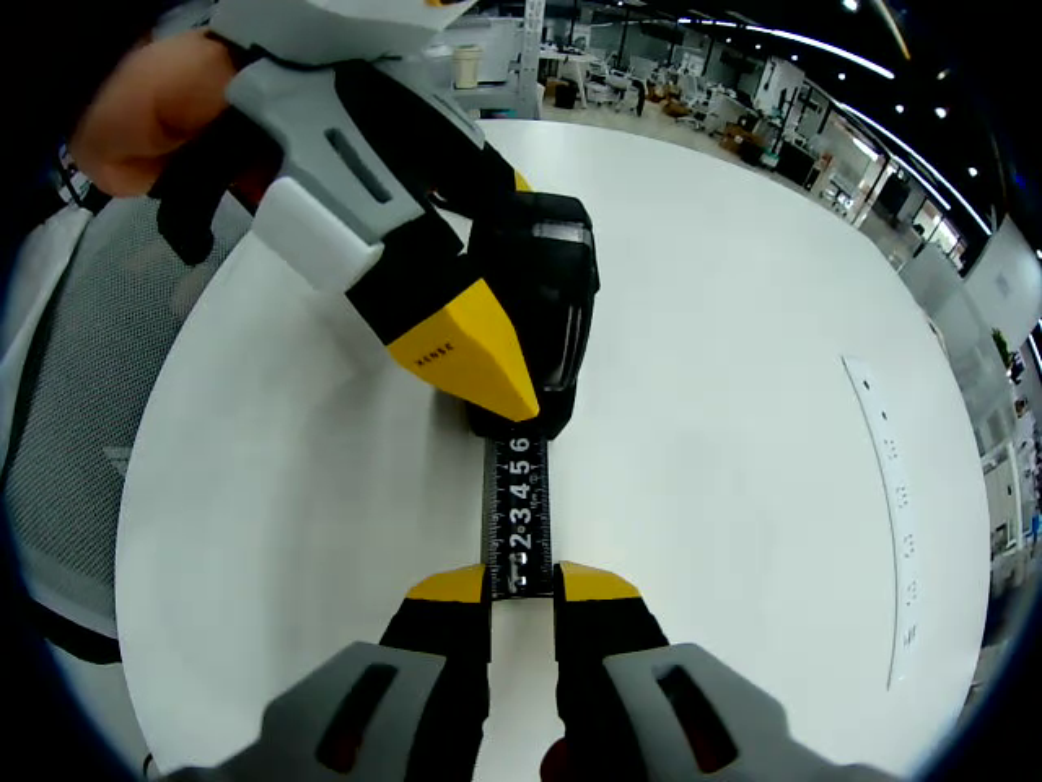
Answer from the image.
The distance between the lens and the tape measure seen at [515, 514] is 12.4 cm.
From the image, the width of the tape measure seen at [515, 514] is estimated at 2.4 cm.
